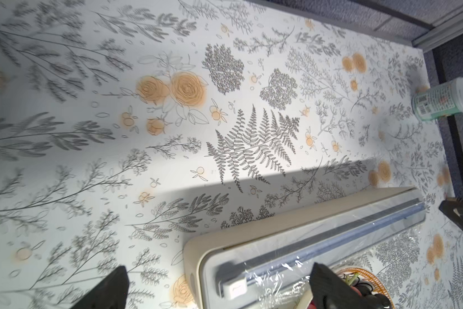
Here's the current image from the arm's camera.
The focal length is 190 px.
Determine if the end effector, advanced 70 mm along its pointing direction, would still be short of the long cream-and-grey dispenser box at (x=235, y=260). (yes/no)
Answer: No.
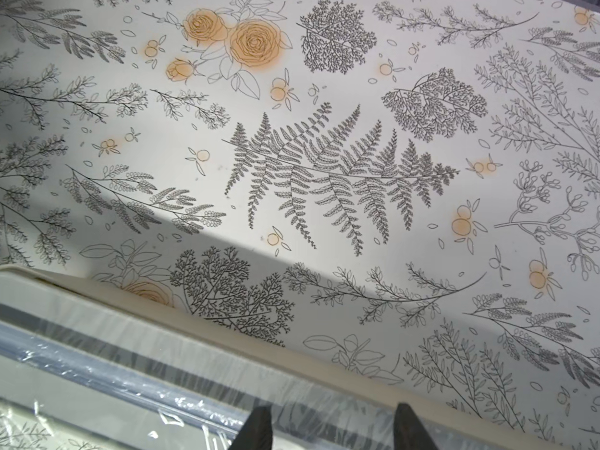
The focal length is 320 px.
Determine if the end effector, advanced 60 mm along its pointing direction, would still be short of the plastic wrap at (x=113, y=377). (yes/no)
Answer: No.
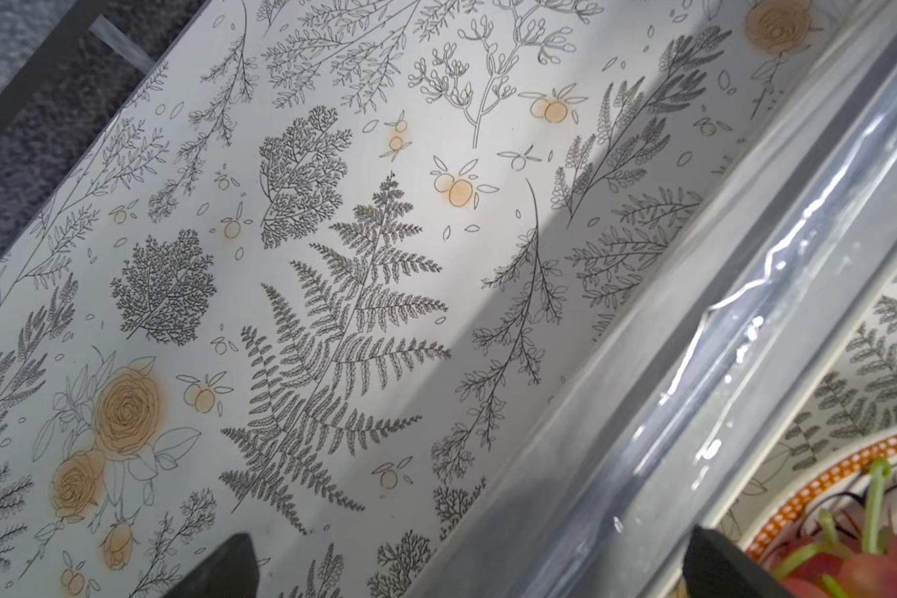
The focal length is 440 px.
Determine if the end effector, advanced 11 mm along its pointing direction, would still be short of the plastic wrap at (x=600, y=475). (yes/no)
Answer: Yes.
